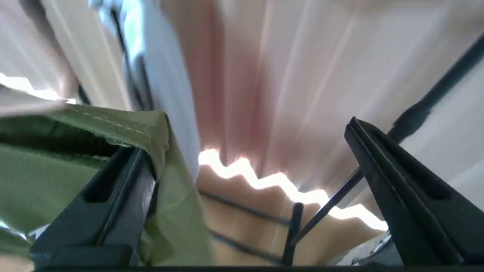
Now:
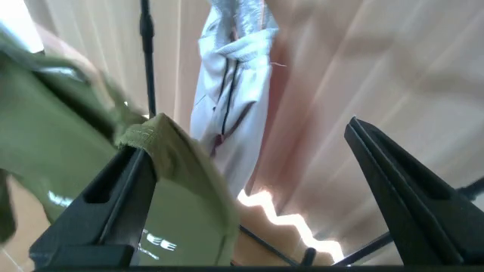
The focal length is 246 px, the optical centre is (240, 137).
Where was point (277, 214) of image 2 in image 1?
[259, 178]
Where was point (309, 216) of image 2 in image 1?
[290, 171]
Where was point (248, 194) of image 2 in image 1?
[225, 165]
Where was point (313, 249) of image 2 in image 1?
[300, 203]
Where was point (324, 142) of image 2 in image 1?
[281, 92]
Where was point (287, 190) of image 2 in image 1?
[262, 151]
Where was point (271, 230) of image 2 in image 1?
[255, 195]
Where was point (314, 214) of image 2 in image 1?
[294, 167]
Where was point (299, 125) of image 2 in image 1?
[251, 81]
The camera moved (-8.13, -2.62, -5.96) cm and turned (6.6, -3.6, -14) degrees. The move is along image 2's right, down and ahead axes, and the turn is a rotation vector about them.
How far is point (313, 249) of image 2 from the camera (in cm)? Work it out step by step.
In image 1: (300, 203)
Lens distortion: small
Corrected for the turn = (300, 203) rotated by (-6.6, 3.6, 14) degrees = (297, 251)
Parallax in x = 297 − 313 = -16 px
Pixels from centre = 297 − 240 = 57 px
Depth = (focal length × move right − pixels from centre × move ahead) ÷ parallax = (246 × (-8.13) − 57 × (-5.96)) ÷ (-16) = (-1999.98 − (-339.72)) ÷ (-16) = -1660.26 ÷ (-16) = 103.8 cm
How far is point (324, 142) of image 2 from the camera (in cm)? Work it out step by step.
In image 1: (281, 92)
Lens distortion: small
Corrected for the turn = (281, 92) rotated by (-6.6, 3.6, 14) degrees = (303, 133)
Parallax in x = 303 − 324 = -21 px
Pixels from centre = 303 − 240 = 63 px
Depth = (focal length × move right − pixels from centre × move ahead) ÷ parallax = (246 × (-8.13) − 63 × (-5.96)) ÷ (-21) = (-1999.98 − (-375.48)) ÷ (-21) = -1624.5 ÷ (-21) = 77.4 cm
